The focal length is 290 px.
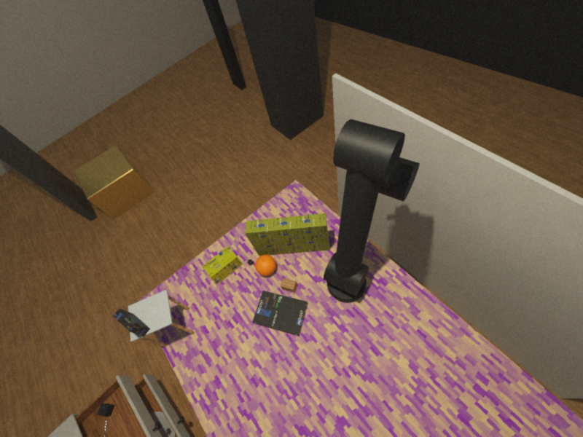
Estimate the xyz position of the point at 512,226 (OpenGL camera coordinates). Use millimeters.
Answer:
(696, -24, -924)

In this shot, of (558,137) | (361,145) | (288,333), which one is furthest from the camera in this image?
(558,137)

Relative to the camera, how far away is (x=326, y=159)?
2277 millimetres

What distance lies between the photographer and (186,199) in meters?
2.304

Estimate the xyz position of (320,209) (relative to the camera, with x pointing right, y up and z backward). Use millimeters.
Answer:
(127, 40, -1294)

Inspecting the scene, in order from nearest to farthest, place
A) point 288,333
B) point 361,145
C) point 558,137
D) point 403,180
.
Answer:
point 361,145
point 403,180
point 288,333
point 558,137

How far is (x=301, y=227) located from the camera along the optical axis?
1.028 m

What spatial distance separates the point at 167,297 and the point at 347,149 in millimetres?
769

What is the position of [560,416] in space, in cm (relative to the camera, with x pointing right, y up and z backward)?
(74.6, -54.8, -81.4)

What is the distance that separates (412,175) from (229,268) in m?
0.762

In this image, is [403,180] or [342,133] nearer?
[342,133]

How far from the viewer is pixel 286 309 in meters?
1.071

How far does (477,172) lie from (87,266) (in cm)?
242.8

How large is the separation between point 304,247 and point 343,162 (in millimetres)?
580

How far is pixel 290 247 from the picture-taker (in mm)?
1157

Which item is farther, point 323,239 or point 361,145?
point 323,239

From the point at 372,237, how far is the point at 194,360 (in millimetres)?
1210

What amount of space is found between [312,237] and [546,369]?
1.190 meters

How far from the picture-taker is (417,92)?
8.209 ft

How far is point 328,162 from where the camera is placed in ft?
7.424

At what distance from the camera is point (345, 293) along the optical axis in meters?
1.050

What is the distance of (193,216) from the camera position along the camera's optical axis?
2202mm
